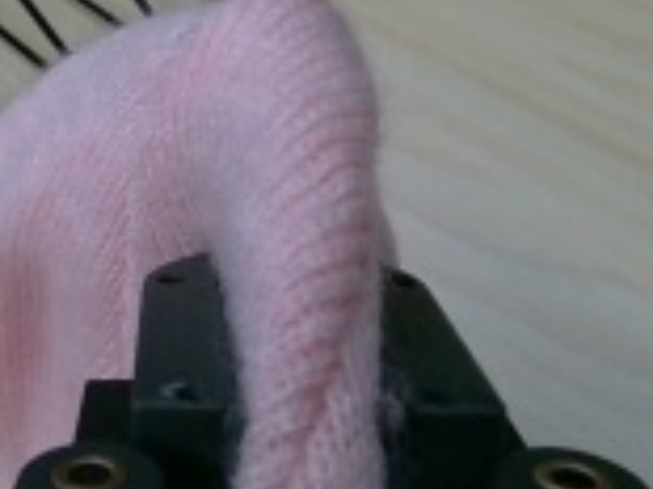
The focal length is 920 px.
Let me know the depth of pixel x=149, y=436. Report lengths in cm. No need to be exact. 8 cm.
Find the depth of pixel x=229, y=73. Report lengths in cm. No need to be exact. 10 cm.
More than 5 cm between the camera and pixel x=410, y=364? Yes.
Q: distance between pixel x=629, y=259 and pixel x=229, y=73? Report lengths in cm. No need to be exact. 18 cm.
